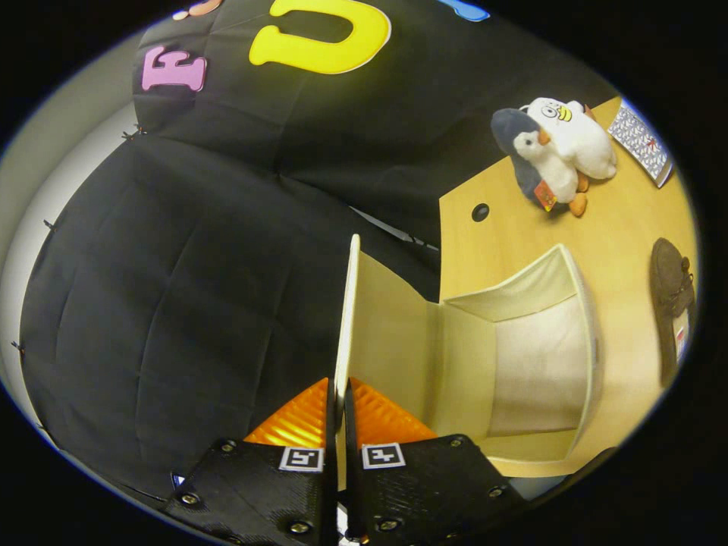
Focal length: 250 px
Does the gap between the lens and the pale wooden table @ (x=511, y=243) exceed 40 cm? True or false?
True.

How much distance lies between the spot at (x=208, y=324) and the spot at (x=198, y=368), point to point?
Around 17.3 cm, point to point.

Identify whichever of the spot at (x=252, y=240) and the spot at (x=485, y=126) lies farther from the camera.
Farther: the spot at (x=252, y=240)

So how far away from us is the spot at (x=387, y=152) in this picture?
71.2 cm or so.

In this picture, how far from the camera is the spot at (x=237, y=210)?
Somewhere near 81.6 cm.

Say the depth of the spot at (x=482, y=120).
Depth: 49.2 cm.

I need to know if the spot at (x=198, y=368) is closer than 44 cm to the camera. True or false?
False.

Where along the depth axis is the spot at (x=208, y=324), counting from the camera?
It's about 66.7 cm away.

